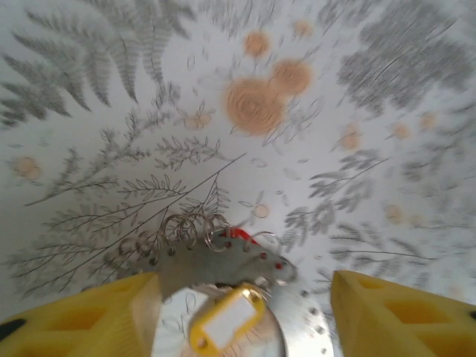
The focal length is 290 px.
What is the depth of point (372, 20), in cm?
26.0
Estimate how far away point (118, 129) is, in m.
0.192
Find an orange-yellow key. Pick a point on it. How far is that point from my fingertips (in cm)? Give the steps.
Where the fingertips would meet: at (246, 285), depth ≈ 9.4 cm
Orange-yellow key: at (242, 308), depth ≈ 17.0 cm
Ahead = object depth − fingertip depth = 17.0 − 9.4 = 7.6 cm
Right of the fingertips ≈ -0.1 cm
Down from the fingertips ≈ 4.2 cm
Total distance = √(ahead² + right² + down²) = √(7.6² + (-0.1)² + 4.2²) = 8.7 cm
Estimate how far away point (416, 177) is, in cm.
22.4
